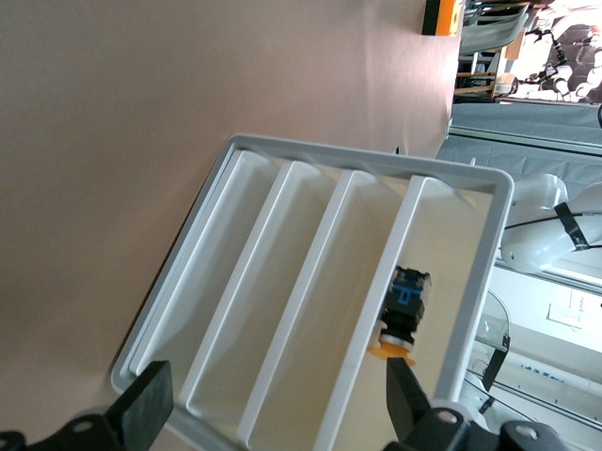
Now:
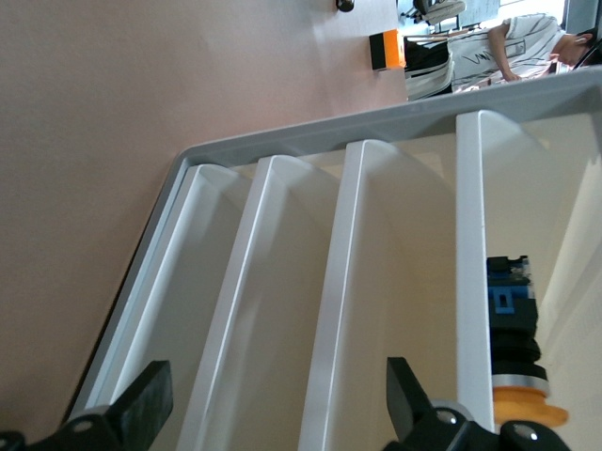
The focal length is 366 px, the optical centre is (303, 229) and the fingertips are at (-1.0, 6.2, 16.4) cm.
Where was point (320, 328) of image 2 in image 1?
[297, 284]
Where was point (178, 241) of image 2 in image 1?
[221, 203]
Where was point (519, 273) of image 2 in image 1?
[421, 282]
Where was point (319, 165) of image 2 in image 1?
[325, 172]
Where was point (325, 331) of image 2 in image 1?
[299, 286]
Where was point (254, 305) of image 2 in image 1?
[264, 256]
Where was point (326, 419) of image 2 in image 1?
[287, 335]
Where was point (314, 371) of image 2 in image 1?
[288, 307]
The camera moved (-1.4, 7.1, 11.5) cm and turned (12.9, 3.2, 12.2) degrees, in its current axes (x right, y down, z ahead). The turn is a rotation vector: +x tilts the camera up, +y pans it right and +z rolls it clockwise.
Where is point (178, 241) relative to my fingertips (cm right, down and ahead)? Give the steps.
In image 1: (221, 203)
Lens distortion: small
With the camera's turn undone = (221, 203) rotated by (-12.9, -3.2, -12.2) degrees = (203, 306)
Disparity in y = 306 - 241 = 65 px
Pixels from centre = 306 - 229 = 77 px
Depth = (focal length × move down - pixels from centre × move ahead) / disparity = (366 × 7.1 - 77 × 11.5) / 65 = (2598.6 - 885.5) / 65 = 1713.1 / 65 = 26.4 cm
Right of the camera = (x - centre x) × depth / focal length = (178 - 303) × 26.4 / 366 = -9.0 cm
Down from the camera = (y - centre y) × depth / focal length = (241 - 229) × 26.4 / 366 = 0.9 cm
From the fingertips = (right, down, depth) - fingertips = (-9.0, 0.9, 26.4) - (-1.0, 6.2, 16.4) = (-8.0, -5.3, 10.0) cm
Between the fingers? no
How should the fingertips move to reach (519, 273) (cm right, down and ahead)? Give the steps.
In image 1: (421, 282)
Lens distortion: small
With the camera's turn undone = (421, 282) rotated by (-12.9, -3.2, -12.2) degrees = (422, 342)
Disparity in x = 422 - 519 = -97 px
Pixels from centre = 422 - 303 = 119 px
Depth = (focal length × move right - pixels from centre × move ahead) / disparity = (366 × (-1.4) - 119 × 11.5) / (-97) = (-512.4 - 1368.5) / (-97) = -1880.9 / (-97) = 19.4 cm
Right of the camera ≈ 11.6 cm
Down from the camera ≈ 2.4 cm
From the fingertips = (right, down, depth) - fingertips = (11.6, 2.4, 19.4) - (-1.0, 6.2, 16.4) = (12.6, -3.8, 3.0) cm
Between the fingers? no
